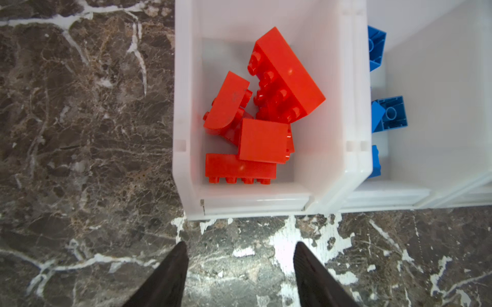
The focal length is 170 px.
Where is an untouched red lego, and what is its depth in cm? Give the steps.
Pixel: (265, 135)
Opposite edges: (240, 138), (287, 143)
Size in the image = sqrt((287 - 240)^2 + (143 - 138)^2) = 47 px
Physical size ≈ 3.9 cm
Distance from the camera = focal length * physical size / size in the image = 170 * 3.9 / 47 = 14.1 cm
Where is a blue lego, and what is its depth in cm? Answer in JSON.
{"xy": [393, 119], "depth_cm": 19.0}
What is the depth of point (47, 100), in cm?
16.6
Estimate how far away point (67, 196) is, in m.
0.165
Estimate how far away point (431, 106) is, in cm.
16.6
